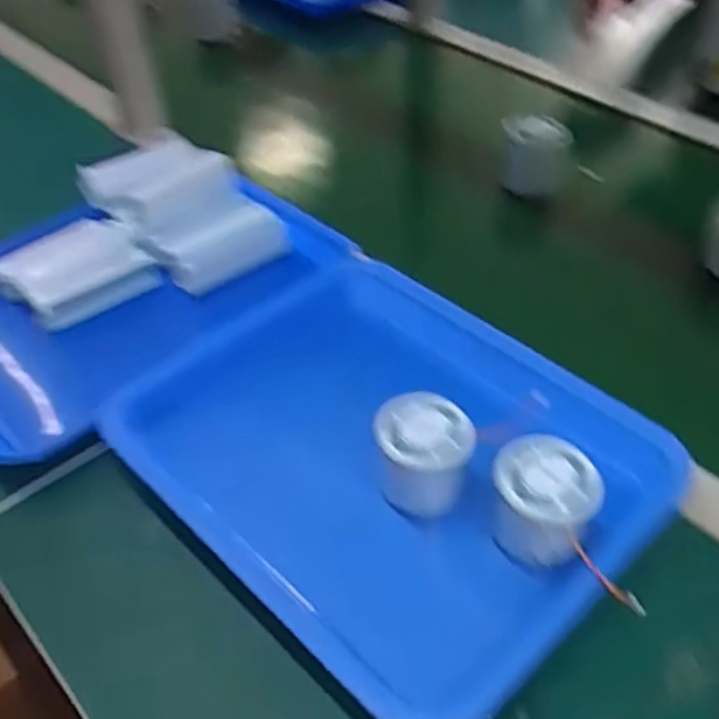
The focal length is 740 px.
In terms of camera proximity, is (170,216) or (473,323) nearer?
(473,323)

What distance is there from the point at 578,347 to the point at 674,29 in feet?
1.625

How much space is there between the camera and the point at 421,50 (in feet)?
3.524

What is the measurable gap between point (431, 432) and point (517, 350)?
13.0 cm

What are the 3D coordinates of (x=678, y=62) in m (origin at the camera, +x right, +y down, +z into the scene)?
(0.395, -0.364, 0.938)

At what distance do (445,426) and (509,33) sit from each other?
3.441ft

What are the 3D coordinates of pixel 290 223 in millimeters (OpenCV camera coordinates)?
(-60, -118, 668)

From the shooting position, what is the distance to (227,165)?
74.2 cm

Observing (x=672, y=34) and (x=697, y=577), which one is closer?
(x=697, y=577)

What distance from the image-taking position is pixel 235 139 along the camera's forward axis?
1397 mm

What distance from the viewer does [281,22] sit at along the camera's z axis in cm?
109.4

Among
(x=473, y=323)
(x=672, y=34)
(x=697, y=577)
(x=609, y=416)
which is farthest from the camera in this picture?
(x=672, y=34)

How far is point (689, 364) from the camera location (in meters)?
0.716

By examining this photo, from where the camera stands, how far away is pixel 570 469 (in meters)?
0.422

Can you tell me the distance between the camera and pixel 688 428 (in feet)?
2.436

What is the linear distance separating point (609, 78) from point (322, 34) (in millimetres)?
424

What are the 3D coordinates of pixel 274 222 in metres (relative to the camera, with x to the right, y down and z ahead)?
(-0.074, -0.119, 0.669)

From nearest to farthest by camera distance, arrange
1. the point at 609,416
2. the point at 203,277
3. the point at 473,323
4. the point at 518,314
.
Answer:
the point at 609,416, the point at 473,323, the point at 203,277, the point at 518,314

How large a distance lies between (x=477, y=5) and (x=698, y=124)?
1.588 ft

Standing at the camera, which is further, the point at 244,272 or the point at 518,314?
the point at 518,314

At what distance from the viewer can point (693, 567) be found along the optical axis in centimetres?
42.6

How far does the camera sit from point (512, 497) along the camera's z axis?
1.352 feet

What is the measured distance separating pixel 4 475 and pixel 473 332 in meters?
0.344
